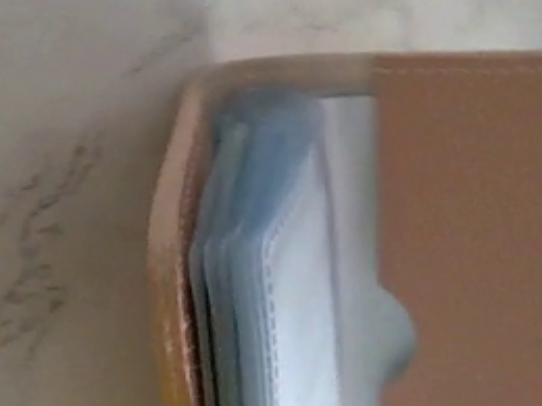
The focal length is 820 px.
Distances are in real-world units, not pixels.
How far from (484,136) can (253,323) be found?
2.58 inches

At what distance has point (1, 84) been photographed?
0.357ft

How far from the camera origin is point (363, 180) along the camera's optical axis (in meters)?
0.145

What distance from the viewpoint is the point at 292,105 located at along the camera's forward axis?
0.132 meters

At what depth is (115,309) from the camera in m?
0.133

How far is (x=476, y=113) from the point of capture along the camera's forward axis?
0.450 feet

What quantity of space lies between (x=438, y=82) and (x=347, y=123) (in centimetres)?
1.6

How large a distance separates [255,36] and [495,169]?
48 mm

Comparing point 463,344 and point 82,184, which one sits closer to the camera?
point 82,184

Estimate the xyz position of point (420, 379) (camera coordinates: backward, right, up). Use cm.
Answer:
(-15.9, 2.8, -3.4)

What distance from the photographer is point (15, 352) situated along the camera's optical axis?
0.118 metres

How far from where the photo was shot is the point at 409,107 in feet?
0.459

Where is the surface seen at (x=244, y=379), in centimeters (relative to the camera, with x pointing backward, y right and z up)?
(-9.1, -0.3, -2.0)

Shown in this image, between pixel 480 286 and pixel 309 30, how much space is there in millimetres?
59

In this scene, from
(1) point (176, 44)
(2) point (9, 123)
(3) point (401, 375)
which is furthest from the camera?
(3) point (401, 375)

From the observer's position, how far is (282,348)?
9.8cm

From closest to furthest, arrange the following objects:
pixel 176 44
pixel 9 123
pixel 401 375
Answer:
1. pixel 9 123
2. pixel 176 44
3. pixel 401 375

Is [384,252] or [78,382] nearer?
[78,382]

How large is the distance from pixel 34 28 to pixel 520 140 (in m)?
0.078

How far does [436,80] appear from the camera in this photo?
5.42 inches

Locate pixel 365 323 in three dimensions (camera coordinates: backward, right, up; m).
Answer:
(-0.156, 0.017, -0.023)

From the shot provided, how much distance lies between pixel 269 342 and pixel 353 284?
0.204ft

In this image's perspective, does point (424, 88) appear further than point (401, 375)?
No
